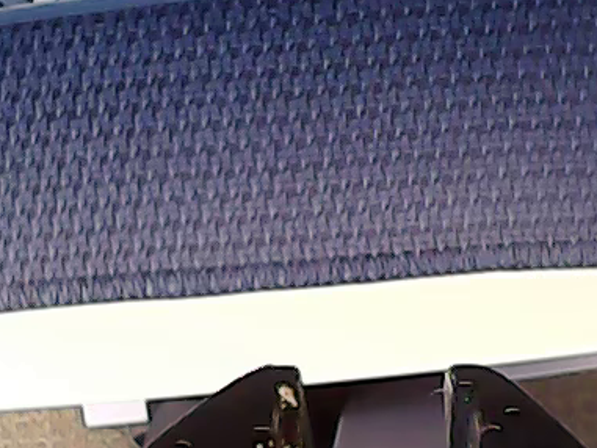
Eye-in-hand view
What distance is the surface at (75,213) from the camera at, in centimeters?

20.7 centimeters

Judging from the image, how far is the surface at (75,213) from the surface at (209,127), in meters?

0.032 meters

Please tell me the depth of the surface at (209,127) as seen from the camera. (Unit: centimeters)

20.4 centimeters

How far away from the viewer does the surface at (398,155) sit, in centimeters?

20.2 centimeters

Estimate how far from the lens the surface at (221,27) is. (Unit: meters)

0.202 meters

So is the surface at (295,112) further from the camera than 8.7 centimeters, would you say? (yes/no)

Yes

